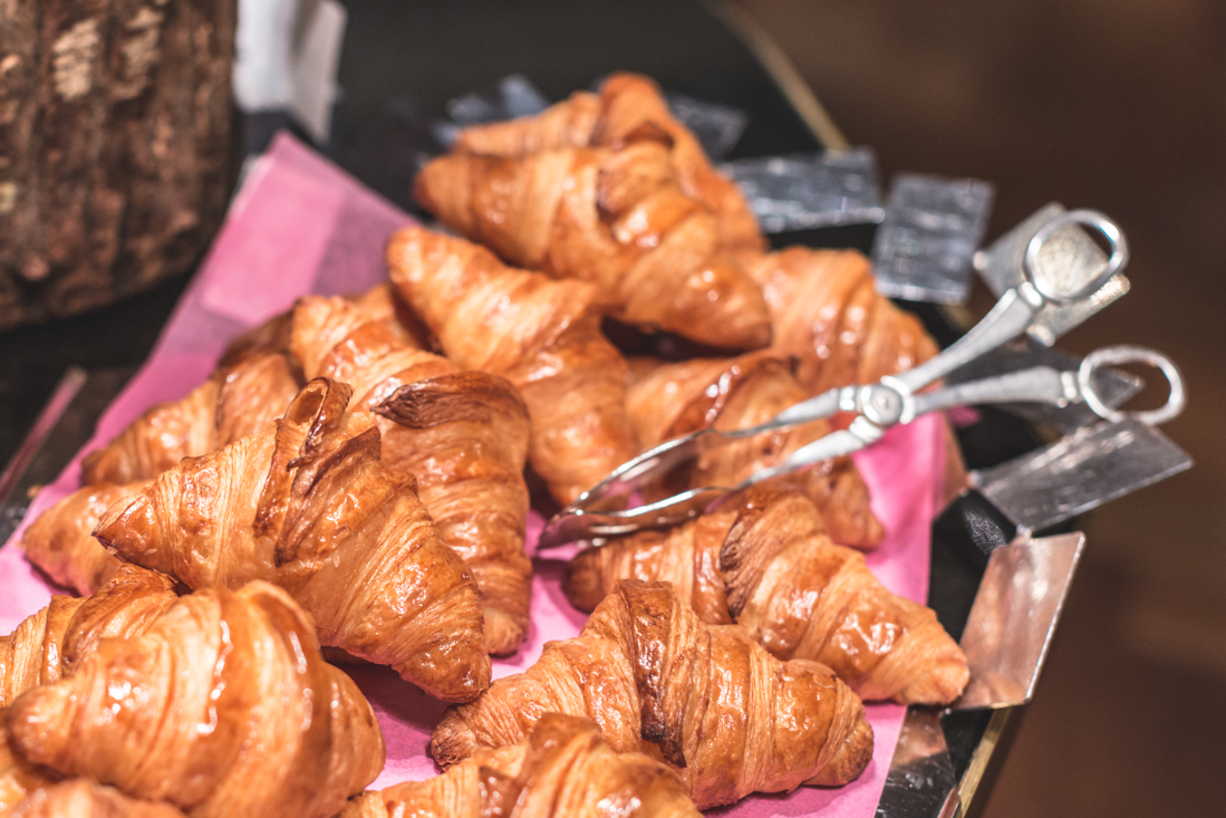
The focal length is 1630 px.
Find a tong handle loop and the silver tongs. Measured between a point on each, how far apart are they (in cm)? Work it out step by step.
Tong handle loop: pixel (1097, 280), depth ~ 54.7 cm
Silver tongs: pixel (881, 401), depth ~ 54.8 cm
Difference in the image plane ~ 8.3 cm
Depth difference = 54.8 - 54.7 = 0.1 cm
Total distance = sqrt(difference in the image plane**2 + depth difference**2) = sqrt(8.3**2 + 0.1**2) = 8.3 cm
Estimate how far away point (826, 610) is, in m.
0.494
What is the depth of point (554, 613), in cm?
52.6
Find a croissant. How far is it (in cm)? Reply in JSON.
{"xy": [677, 702], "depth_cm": 44.9}
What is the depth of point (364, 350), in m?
0.498
